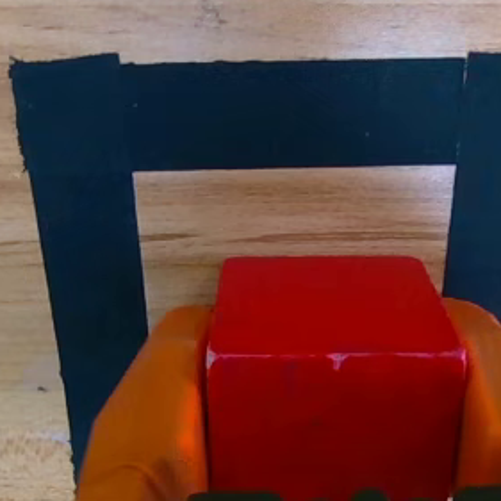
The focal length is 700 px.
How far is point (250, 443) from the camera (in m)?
0.12
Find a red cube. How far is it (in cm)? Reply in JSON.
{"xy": [332, 373], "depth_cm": 11.0}
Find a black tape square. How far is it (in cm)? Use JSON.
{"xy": [289, 114], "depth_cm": 13.0}
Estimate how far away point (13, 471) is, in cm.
16.4
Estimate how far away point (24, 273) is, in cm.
14.3
